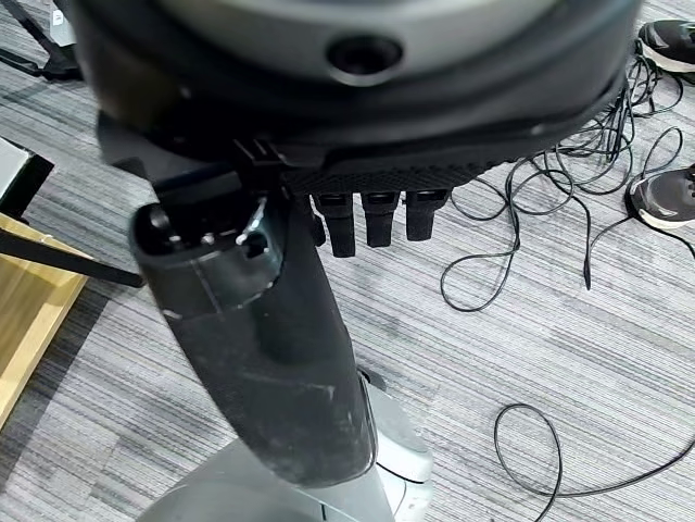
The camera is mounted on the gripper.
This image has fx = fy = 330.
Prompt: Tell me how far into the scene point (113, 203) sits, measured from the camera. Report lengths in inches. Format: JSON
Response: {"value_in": 27}

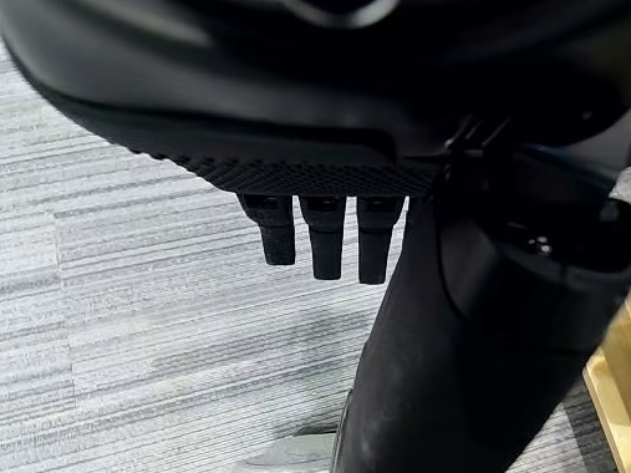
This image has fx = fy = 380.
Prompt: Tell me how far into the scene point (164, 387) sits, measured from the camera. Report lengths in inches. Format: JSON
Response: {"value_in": 21}

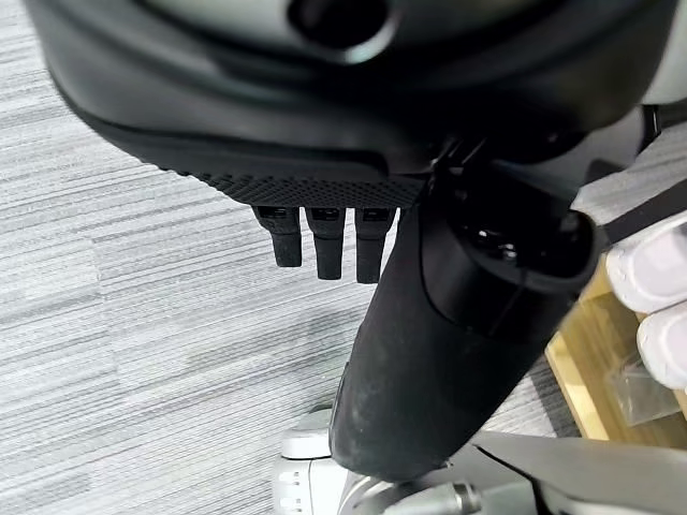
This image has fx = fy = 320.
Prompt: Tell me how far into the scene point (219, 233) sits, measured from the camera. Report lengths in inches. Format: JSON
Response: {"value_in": 24}

